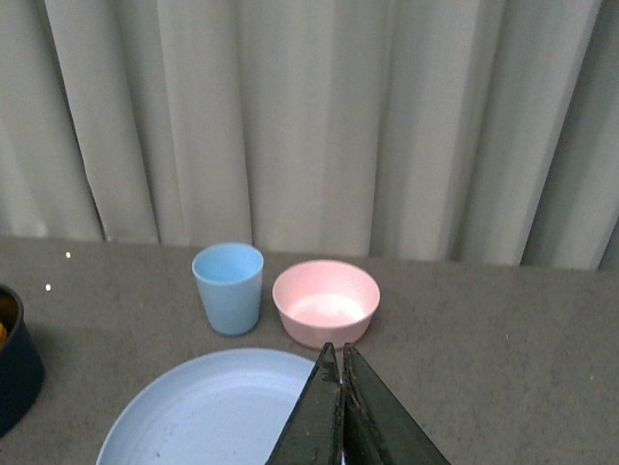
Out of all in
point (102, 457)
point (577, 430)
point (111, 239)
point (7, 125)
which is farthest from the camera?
point (111, 239)

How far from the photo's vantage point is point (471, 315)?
549 mm

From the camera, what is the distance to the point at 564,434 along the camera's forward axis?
0.409 metres

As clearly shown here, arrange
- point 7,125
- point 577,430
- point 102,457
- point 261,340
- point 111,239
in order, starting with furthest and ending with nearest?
point 111,239 → point 7,125 → point 261,340 → point 577,430 → point 102,457

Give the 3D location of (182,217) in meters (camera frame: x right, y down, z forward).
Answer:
(-0.186, -0.022, 0.661)

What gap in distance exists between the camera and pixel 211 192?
619 mm

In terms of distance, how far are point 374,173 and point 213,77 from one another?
0.239m

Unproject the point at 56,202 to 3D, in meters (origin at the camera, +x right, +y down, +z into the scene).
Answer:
(-0.368, -0.044, 0.646)

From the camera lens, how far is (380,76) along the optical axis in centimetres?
55.5

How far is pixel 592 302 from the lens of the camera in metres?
0.573

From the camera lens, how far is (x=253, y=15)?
521 mm

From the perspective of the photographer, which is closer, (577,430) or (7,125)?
(577,430)

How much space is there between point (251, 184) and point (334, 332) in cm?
25.8

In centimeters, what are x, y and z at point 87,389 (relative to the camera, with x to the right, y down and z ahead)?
(-22.2, 15.8, 43.8)

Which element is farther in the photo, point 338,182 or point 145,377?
point 338,182

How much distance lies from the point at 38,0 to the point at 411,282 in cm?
56.8

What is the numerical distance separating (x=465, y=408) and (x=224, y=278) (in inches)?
11.34

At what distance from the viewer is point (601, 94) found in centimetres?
55.1

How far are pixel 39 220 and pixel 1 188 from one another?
0.069 metres

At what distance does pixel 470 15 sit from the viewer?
49.8cm

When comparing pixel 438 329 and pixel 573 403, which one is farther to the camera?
pixel 438 329

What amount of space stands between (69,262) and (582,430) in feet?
2.109

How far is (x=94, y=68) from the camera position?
0.525 meters
